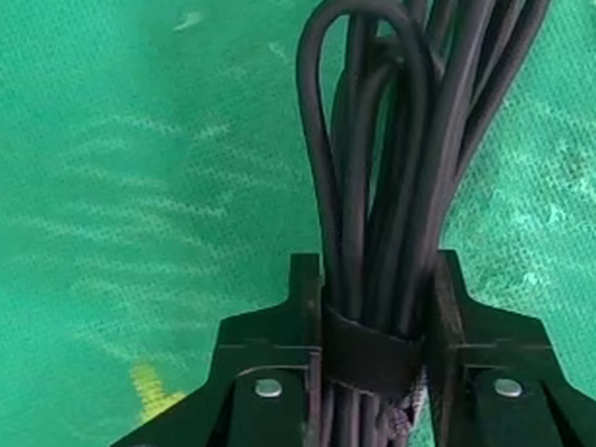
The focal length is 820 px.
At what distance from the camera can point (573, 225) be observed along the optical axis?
166 millimetres

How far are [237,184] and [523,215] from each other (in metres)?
0.06

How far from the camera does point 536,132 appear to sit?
162 millimetres

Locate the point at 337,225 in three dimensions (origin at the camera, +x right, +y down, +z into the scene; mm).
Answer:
(7, 1, 147)

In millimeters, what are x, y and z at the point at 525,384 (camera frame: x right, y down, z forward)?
(32, 23, 115)

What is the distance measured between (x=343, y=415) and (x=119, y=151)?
69mm

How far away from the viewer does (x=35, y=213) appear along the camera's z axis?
17.3 cm

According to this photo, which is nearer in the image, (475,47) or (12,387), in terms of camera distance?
(475,47)

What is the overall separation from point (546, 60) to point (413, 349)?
6.1cm

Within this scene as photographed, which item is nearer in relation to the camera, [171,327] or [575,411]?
[575,411]

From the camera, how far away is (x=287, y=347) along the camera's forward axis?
128 mm

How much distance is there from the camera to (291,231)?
0.553ft

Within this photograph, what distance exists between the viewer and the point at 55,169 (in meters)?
0.17

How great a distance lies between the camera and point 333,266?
14.8cm

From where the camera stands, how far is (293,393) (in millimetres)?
115

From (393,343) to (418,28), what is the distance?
0.05 meters

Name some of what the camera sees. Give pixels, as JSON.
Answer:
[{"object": "data cable", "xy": [418, 82]}]
